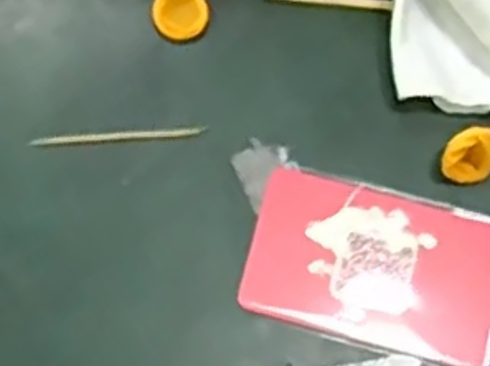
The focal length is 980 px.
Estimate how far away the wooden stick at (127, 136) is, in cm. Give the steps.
Opposite edges: (28, 143), (204, 131)
Physical size ≈ 6.3 cm
Size in pixels = √((204 - 28)² + (143 - 131)²) = 176 px
Distance from the camera = focal length · physical size / size in pixels = 980 · 6.3 / 176 = 35.1 cm
